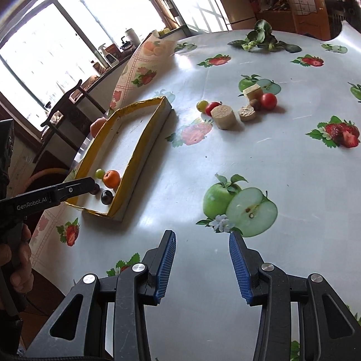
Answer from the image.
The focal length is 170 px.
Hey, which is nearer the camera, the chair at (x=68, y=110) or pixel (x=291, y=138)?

pixel (x=291, y=138)

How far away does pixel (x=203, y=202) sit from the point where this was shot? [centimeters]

21.3 cm

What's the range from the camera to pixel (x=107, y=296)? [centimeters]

6.4 cm

